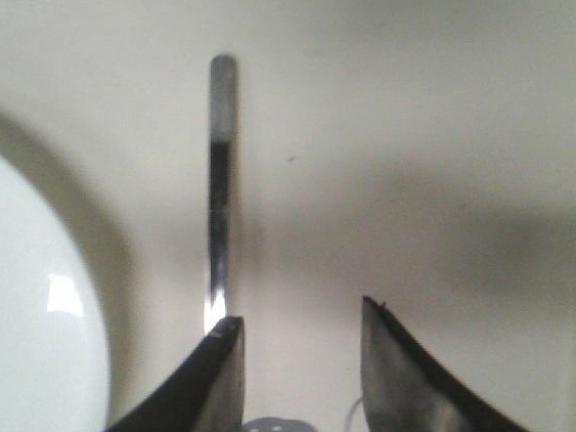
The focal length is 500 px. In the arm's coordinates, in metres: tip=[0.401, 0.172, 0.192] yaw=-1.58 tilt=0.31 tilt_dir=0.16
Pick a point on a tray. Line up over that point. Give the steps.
Tray: pixel (433, 133)
Spot straight below the gripper: (317, 291)
Error right in the image ~ 0.041 m
Error up in the image ~ 0.056 m
Image right, in the arm's axes = (cos(yaw), sin(yaw)) = (cos(-1.58), sin(-1.58)) = (-0.009, -1.000)
Image up, in the arm's axes = (-sin(yaw), cos(yaw)) = (1.000, -0.009)
Move = error right * image right + error up * image up = 0.041 * (-0.009, -1.000) + 0.056 * (1.000, -0.009) = (0.056, -0.042) m
Target = tip + move = (0.401, 0.172) + (0.056, -0.042) = (0.457, 0.130) m
Distance to move = sqrt(0.056**2 + (-0.042)**2) = 0.070 m
Lined up before moving (within 0.02 m)? 0.070 >= 0.02, so no
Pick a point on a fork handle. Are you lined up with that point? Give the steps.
Fork handle: pixel (219, 184)
Spot straight below the gripper: (317, 291)
Error right in the image ~ -0.033 m
Error up in the image ~ 0.040 m
Image right, in the arm's axes = (cos(yaw), sin(yaw)) = (cos(-1.58), sin(-1.58)) = (-0.009, -1.000)
Image up, in the arm's axes = (-sin(yaw), cos(yaw)) = (1.000, -0.009)
Move = error right * image right + error up * image up = -0.033 * (-0.009, -1.000) + 0.040 * (1.000, -0.009) = (0.040, 0.033) m
Target = tip + move = (0.401, 0.172) + (0.040, 0.033) = (0.441, 0.205) m
Distance to move = sqrt(0.040**2 + 0.033**2) = 0.052 m
Lined up (within 0.02 m)? 0.052 >= 0.02, so no
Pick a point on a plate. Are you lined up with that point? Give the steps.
Plate: pixel (24, 338)
Spot straight below the gripper: (317, 291)
Error right in the image ~ -0.106 m
Error up in the image ~ -0.014 m
Image right, in the arm's axes = (cos(yaw), sin(yaw)) = (cos(-1.58), sin(-1.58)) = (-0.009, -1.000)
Image up, in the arm's axes = (-sin(yaw), cos(yaw)) = (1.000, -0.009)
Move = error right * image right + error up * image up = -0.106 * (-0.009, -1.000) + (-0.014) * (1.000, -0.009) = (-0.013, 0.106) m
Target = tip + move = (0.401, 0.172) + (-0.013, 0.106) = (0.388, 0.278) m
Distance to move = sqrt((-0.013)**2 + 0.106**2) = 0.107 m
Lined up (within 0.02 m)? 0.107 >= 0.02, so no
